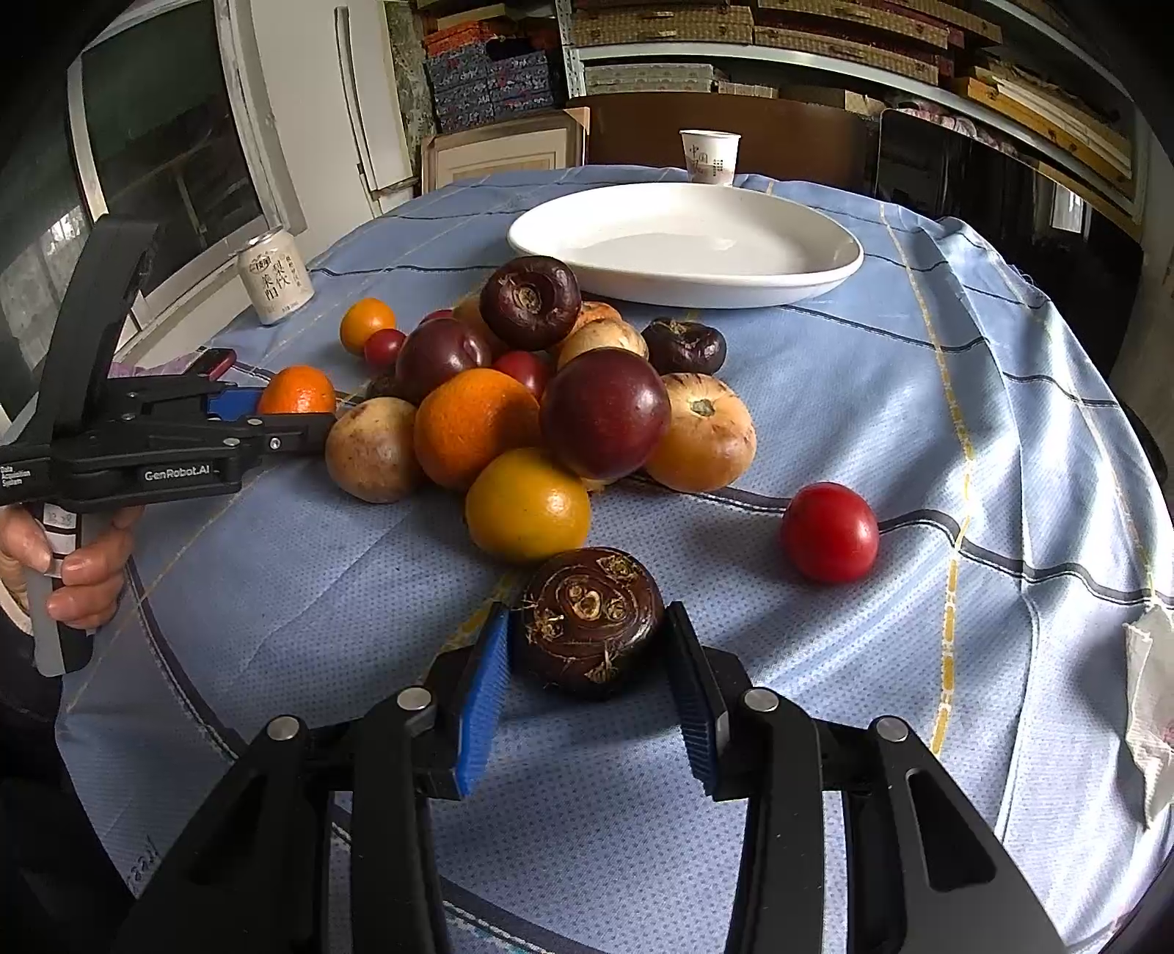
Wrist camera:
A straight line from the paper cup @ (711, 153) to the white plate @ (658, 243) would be 23.3cm long.
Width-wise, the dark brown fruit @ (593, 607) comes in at 3.4cm.
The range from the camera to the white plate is 31.4cm.
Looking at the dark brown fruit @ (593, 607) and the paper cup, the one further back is the paper cup.
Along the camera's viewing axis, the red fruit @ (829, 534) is 11.9cm out.
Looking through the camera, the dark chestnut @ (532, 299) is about 17.3cm away.
